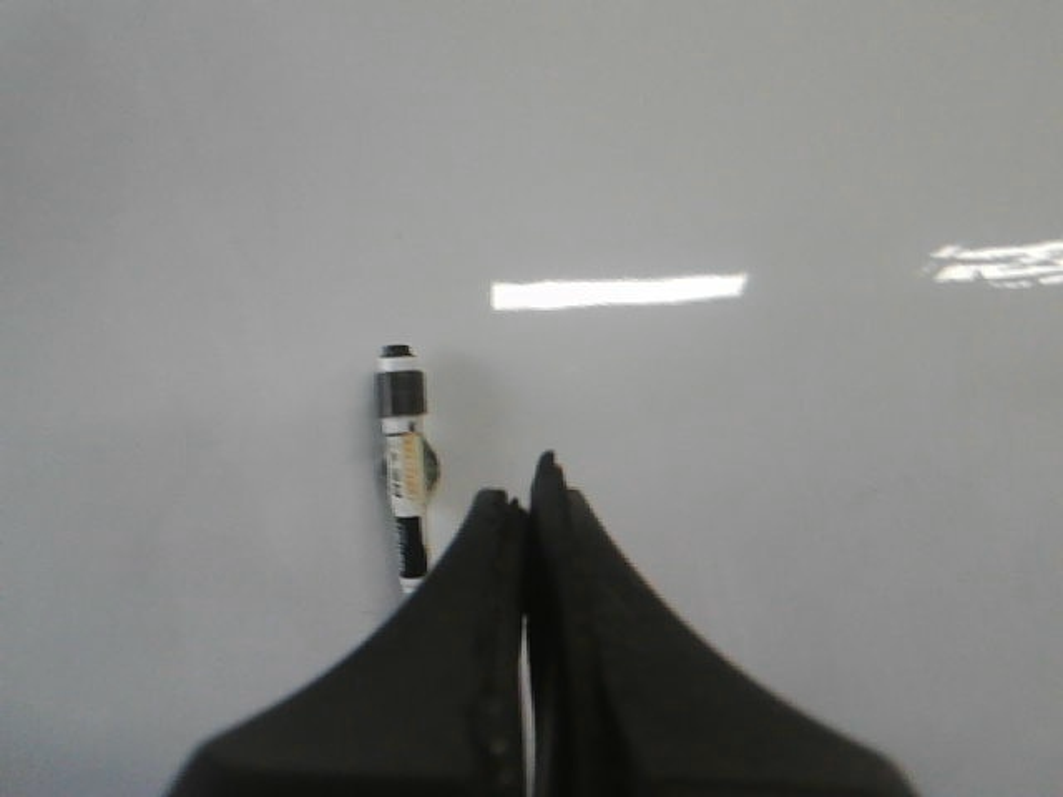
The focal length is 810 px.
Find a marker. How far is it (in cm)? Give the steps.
Position in the image: (411, 465)
Edges: (386, 471), (435, 465)
Span in the image = √((435 − 386)² + (471 − 465)²) = 49 px
Real span ≈ 2.6 cm
Distance from the camera = focal length × real span ÷ span in the image = 810 × 2.6 ÷ 49 = 43.0 cm
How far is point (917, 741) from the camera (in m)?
0.43
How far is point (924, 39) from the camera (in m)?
0.44
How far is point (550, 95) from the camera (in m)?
0.42
